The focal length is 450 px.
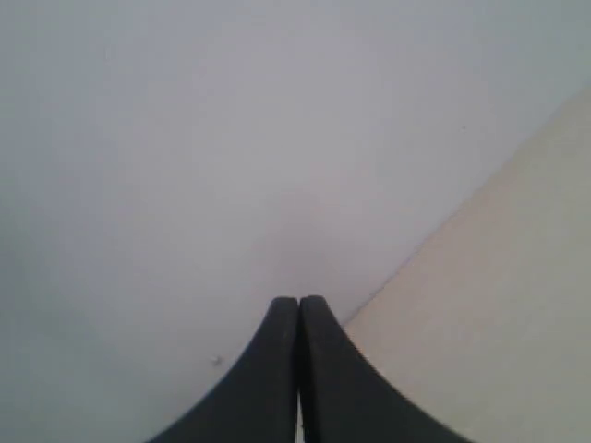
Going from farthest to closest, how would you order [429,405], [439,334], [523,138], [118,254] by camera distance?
[118,254]
[523,138]
[439,334]
[429,405]

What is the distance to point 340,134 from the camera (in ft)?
2.072

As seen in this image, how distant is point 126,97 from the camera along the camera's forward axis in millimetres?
613

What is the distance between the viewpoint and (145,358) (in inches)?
29.64

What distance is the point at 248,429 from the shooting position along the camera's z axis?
0.063 metres

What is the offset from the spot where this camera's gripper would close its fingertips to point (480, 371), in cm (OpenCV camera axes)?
(16.8, 11.9, 29.8)

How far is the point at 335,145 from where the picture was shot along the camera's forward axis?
2.090 ft

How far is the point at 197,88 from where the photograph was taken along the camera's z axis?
610 millimetres

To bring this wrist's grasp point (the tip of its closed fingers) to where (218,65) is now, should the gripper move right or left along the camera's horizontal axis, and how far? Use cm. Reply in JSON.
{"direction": "left", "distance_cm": 10.1}

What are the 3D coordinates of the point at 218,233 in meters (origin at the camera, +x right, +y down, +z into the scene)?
(-0.113, 0.045, 0.681)

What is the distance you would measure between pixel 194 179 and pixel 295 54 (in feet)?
0.732

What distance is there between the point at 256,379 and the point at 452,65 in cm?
60.4

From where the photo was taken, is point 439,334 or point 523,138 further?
point 523,138

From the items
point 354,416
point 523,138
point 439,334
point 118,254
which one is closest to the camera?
point 354,416

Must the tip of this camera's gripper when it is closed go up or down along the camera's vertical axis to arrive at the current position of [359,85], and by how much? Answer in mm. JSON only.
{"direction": "up", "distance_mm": 192}

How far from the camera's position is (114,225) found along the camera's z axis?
67.5 cm

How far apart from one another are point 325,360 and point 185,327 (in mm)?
695

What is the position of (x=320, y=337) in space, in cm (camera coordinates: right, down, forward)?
(0.5, 2.7, 9.3)

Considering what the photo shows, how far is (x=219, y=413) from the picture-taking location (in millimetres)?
68

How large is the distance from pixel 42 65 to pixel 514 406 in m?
0.651

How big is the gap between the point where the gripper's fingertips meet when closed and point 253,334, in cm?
64.6

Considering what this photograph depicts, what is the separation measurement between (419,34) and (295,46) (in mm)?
161

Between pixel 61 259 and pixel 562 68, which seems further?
pixel 61 259

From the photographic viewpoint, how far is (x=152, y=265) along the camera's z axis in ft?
2.287

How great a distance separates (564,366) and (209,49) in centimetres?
51.5

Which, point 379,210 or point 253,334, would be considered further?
point 253,334

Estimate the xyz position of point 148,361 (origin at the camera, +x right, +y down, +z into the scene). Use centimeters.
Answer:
(-24.0, 26.0, 75.5)
